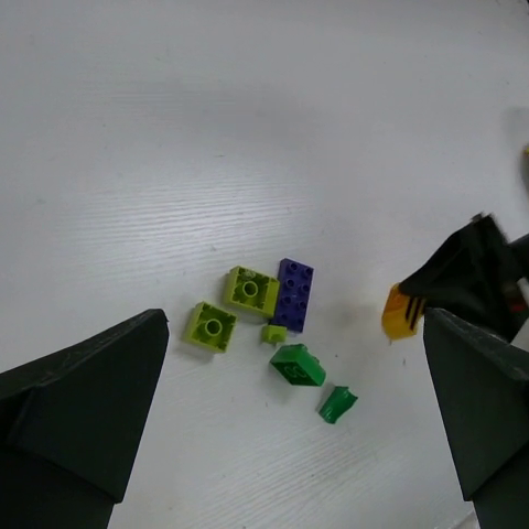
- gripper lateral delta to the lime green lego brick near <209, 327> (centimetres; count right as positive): -7.3
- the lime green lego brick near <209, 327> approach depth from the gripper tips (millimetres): 99
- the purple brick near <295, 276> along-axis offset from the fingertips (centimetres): 16.5
